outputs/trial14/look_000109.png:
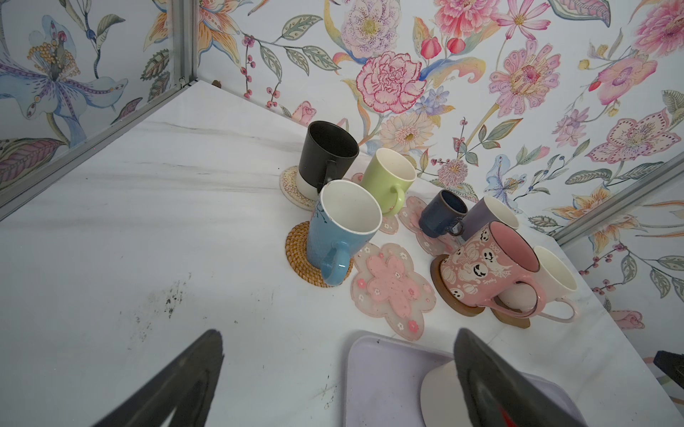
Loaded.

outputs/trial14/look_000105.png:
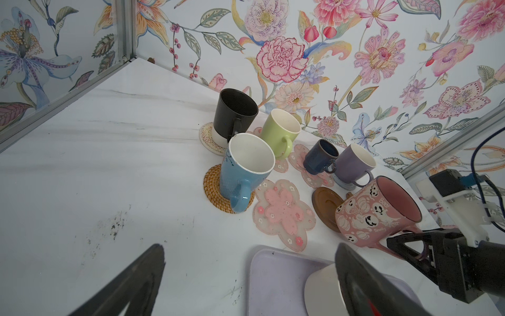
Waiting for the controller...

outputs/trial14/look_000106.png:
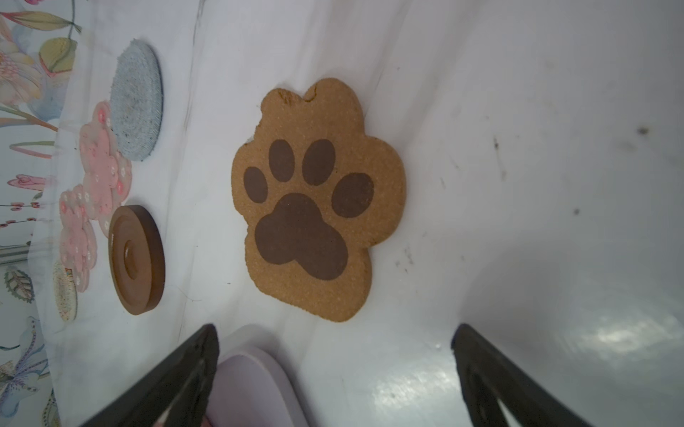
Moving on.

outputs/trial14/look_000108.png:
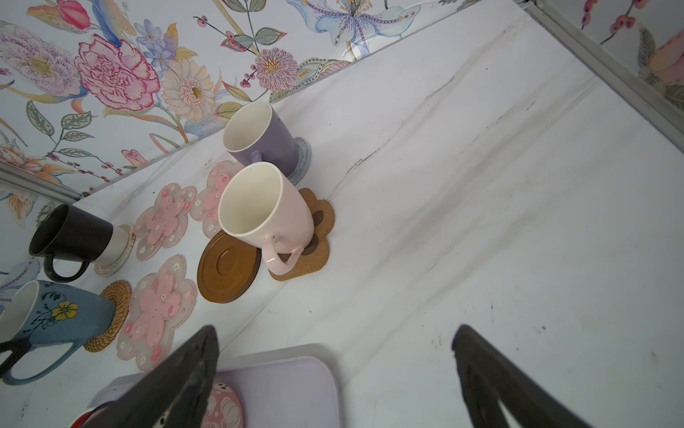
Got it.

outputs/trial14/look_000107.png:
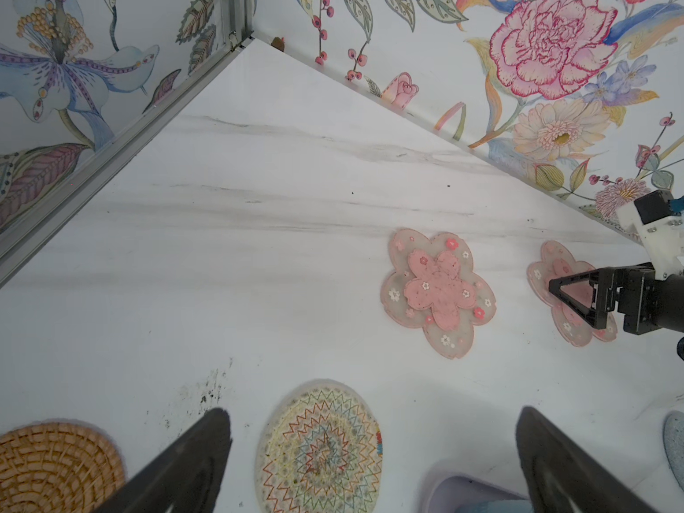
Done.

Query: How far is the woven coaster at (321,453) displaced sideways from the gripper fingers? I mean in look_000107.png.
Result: Left by 42 mm
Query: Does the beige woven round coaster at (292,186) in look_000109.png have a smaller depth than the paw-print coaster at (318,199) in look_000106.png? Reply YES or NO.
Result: NO
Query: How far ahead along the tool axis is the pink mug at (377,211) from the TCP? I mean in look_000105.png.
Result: Around 170 mm
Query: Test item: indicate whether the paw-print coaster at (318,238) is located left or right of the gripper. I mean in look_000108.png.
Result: Left
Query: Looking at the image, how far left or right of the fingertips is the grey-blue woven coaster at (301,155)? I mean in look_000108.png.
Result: Left by 47 mm
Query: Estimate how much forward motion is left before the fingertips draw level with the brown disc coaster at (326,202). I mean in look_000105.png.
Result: Around 283 mm
